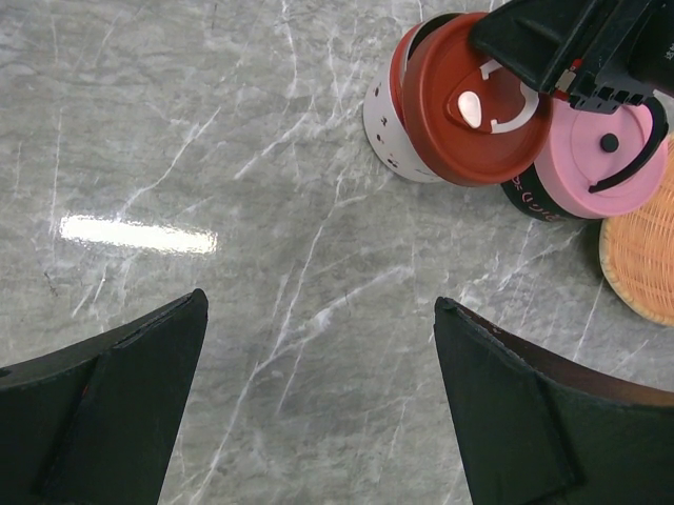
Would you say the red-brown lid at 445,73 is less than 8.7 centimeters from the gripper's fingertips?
No
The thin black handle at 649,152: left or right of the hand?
right
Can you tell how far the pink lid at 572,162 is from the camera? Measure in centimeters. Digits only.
33.2
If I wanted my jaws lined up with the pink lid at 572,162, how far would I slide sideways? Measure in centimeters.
right: 19.6
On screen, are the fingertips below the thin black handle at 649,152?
Yes
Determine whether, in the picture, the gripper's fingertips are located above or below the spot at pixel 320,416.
Above
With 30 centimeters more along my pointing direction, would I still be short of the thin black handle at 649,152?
No
